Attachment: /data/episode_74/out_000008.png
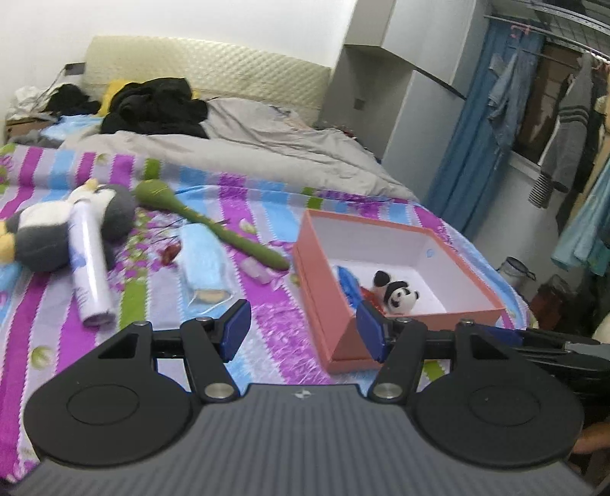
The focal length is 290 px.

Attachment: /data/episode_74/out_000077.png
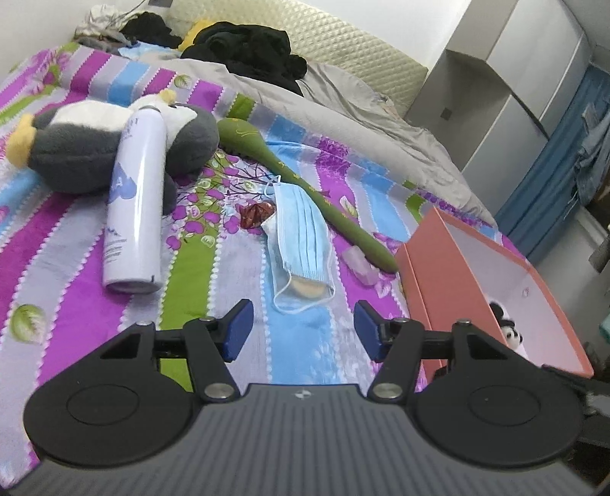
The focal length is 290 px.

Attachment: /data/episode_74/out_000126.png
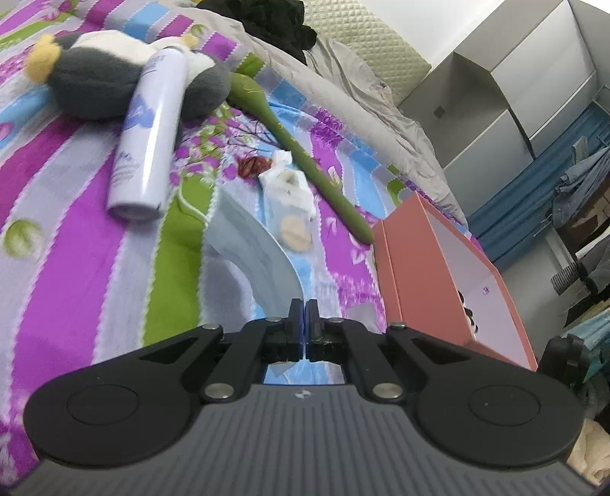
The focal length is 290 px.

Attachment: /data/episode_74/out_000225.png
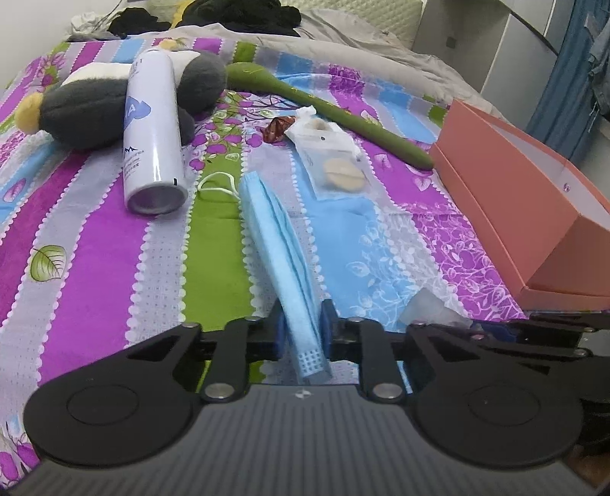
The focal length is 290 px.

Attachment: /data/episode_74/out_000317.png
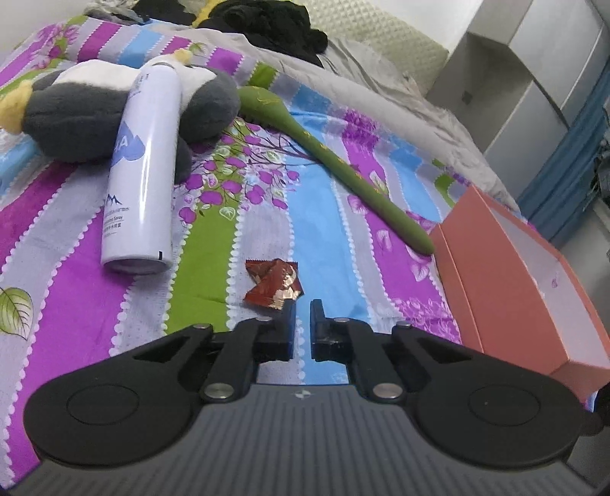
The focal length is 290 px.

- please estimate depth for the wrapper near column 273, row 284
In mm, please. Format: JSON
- {"value_mm": 236}
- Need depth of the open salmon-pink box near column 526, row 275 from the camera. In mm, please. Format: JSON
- {"value_mm": 227}
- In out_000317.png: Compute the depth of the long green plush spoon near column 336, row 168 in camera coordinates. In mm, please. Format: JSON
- {"value_mm": 432}
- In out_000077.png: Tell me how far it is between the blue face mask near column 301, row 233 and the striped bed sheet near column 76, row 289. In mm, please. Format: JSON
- {"value_mm": 277}
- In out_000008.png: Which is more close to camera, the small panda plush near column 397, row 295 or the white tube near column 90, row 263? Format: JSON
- {"value": "white tube"}
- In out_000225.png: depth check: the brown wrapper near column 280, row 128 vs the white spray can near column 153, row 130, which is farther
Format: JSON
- {"value": "brown wrapper"}
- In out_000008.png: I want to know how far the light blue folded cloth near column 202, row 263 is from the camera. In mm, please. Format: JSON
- {"value_mm": 488}
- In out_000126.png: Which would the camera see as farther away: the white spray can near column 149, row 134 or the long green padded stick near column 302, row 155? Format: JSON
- {"value": "long green padded stick"}
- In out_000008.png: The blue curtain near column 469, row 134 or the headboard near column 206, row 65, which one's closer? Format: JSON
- {"value": "headboard"}
